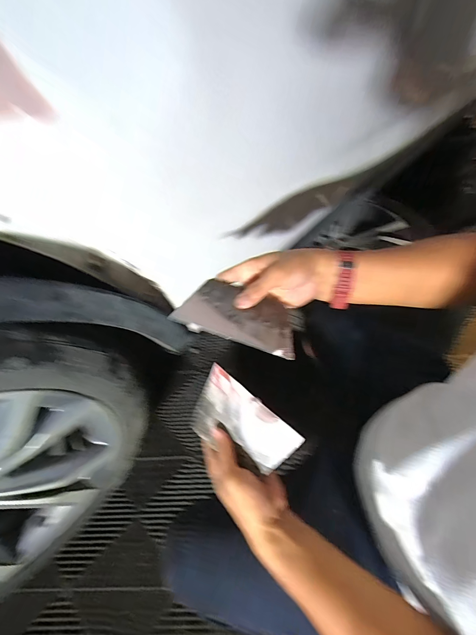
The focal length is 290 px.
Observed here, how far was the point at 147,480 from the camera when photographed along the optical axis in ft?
2.69

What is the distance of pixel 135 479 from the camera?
32.42 inches

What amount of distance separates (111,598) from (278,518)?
63.3cm

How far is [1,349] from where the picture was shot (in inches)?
14.51

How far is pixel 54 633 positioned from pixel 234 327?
2.849 feet

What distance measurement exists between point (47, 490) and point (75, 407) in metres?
0.21

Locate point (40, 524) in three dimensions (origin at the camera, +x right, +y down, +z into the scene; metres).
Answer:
(-0.445, 0.466, 0.648)

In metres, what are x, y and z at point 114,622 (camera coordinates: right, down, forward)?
(-0.286, 0.706, 0.665)

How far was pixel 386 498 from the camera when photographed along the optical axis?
1.200 feet

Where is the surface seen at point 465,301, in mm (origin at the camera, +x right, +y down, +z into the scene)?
(304, -22, 384)

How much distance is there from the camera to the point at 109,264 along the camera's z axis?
0.39 metres

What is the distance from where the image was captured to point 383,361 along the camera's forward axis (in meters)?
0.60

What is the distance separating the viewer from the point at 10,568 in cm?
59.8

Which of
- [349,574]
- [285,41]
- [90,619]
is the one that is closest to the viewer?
[349,574]

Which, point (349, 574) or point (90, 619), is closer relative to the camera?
point (349, 574)

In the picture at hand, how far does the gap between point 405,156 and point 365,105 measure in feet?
1.63

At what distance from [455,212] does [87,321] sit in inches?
79.28

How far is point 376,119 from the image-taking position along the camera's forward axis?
2.370 feet

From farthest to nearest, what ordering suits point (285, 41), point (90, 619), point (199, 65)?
1. point (90, 619)
2. point (199, 65)
3. point (285, 41)

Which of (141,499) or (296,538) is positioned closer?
(296,538)

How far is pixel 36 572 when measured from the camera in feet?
2.29

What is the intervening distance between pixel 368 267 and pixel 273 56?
431 mm
